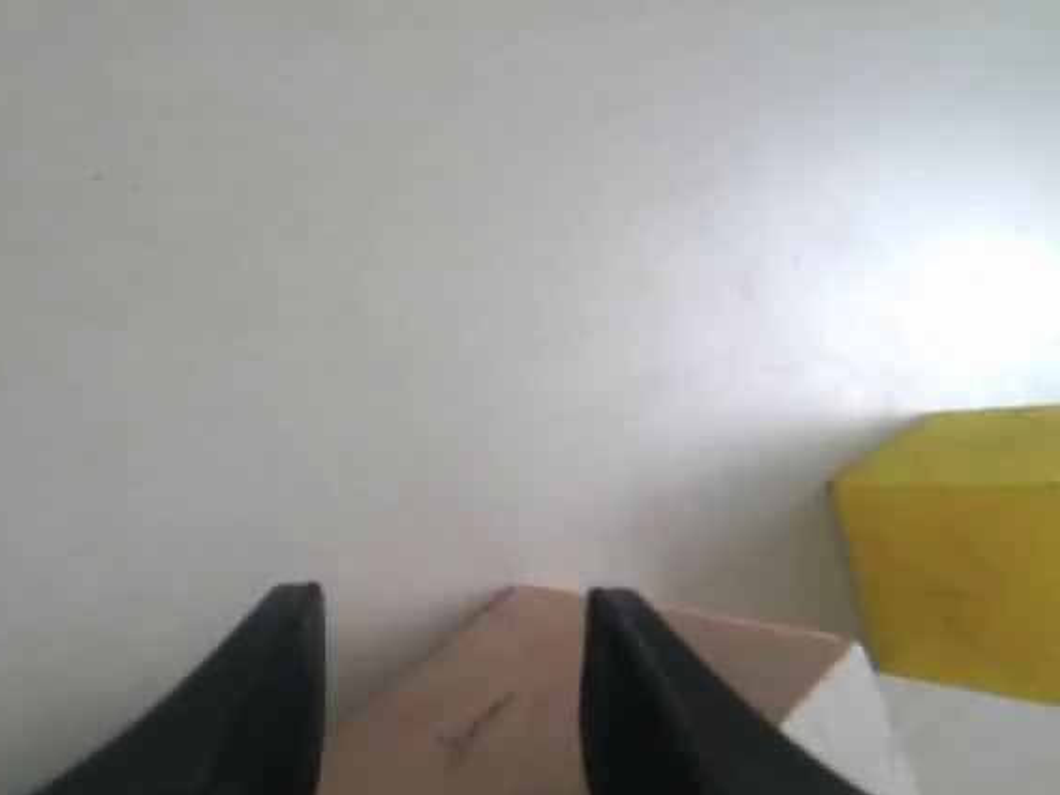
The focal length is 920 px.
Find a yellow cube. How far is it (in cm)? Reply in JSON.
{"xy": [950, 512], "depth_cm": 23.0}
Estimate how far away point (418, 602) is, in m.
0.19
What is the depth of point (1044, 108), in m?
0.34
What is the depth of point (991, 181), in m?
0.32
